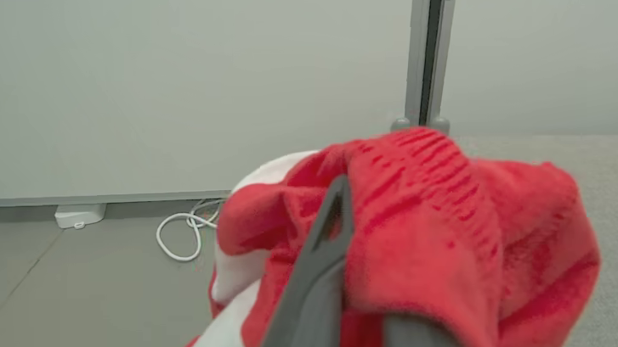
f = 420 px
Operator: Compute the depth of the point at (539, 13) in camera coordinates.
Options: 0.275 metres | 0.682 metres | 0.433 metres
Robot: 0.682 metres
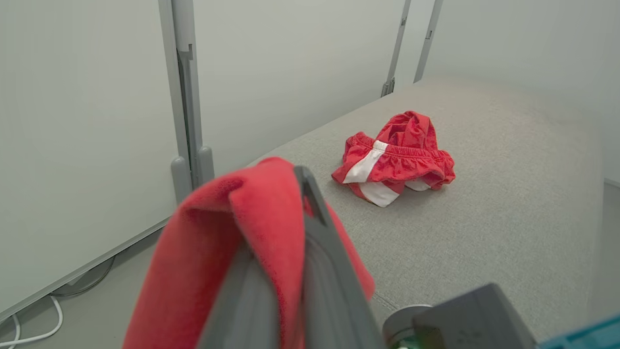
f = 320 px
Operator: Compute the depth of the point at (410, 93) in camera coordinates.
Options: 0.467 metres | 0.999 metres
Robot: 0.999 metres
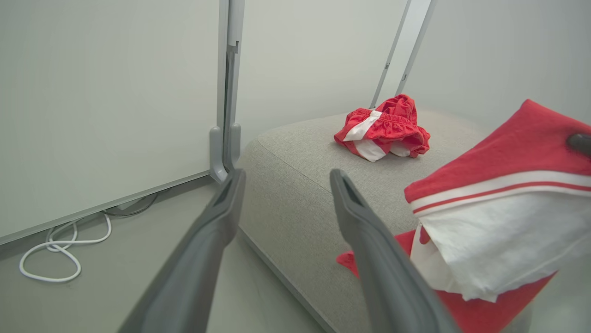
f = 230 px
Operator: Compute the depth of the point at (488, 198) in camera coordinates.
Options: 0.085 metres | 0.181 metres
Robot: 0.181 metres
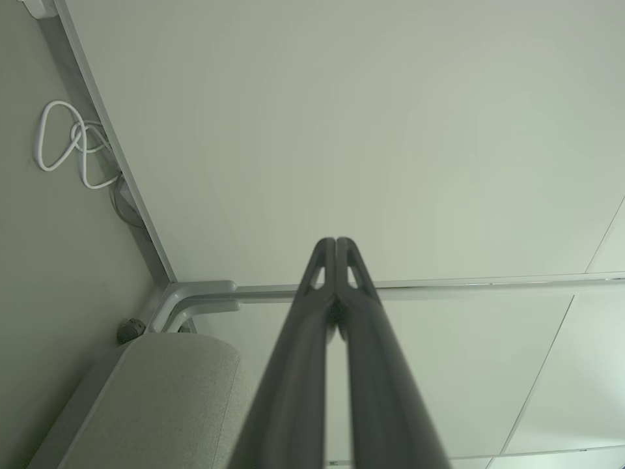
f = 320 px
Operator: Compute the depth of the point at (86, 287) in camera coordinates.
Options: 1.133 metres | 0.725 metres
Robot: 0.725 metres
